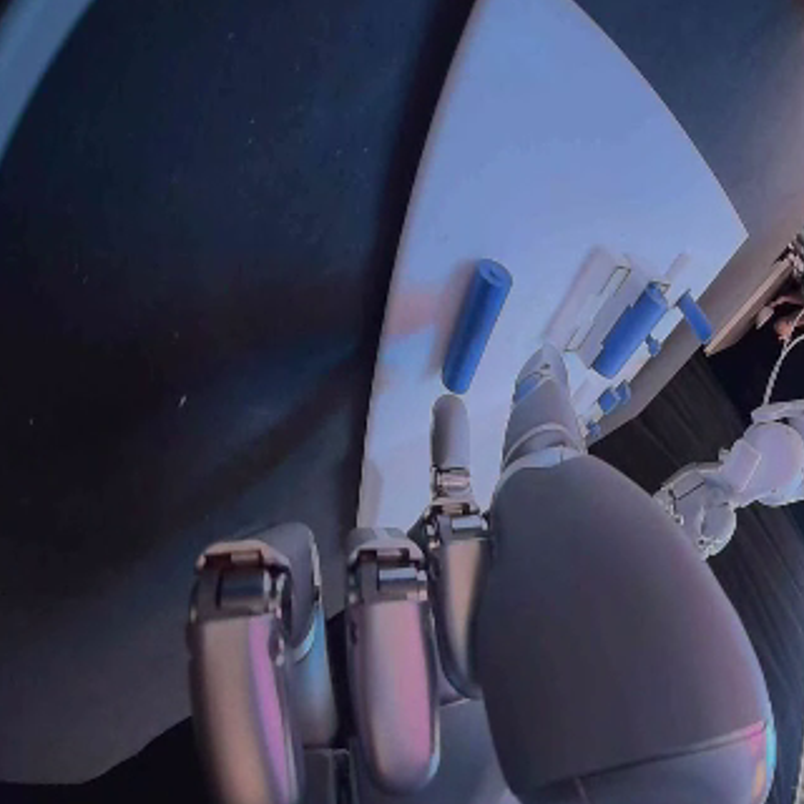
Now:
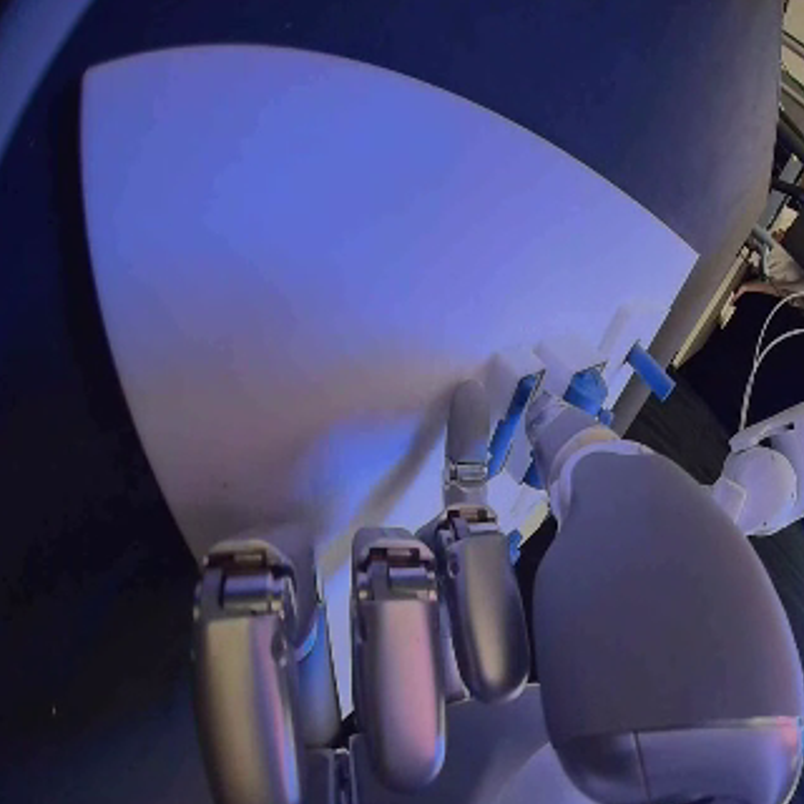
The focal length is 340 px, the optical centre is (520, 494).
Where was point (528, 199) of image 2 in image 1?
[646, 139]
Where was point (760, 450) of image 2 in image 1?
[778, 425]
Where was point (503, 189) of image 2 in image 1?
[636, 126]
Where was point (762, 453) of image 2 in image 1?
[780, 428]
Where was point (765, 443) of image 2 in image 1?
[783, 420]
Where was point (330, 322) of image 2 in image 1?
[531, 161]
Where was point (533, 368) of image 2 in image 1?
[624, 264]
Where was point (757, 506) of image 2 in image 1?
[769, 471]
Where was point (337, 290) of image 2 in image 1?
[542, 143]
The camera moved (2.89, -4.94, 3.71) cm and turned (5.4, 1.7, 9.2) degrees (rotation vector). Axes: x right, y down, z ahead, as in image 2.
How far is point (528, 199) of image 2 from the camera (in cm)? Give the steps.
In image 1: (646, 139)
Lens distortion: too large to triangulate
Depth by eye ≈ 8.5 cm
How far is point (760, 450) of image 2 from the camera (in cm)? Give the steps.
In image 1: (778, 425)
Lens distortion: too large to triangulate
Depth by eye ≈ 33.9 cm
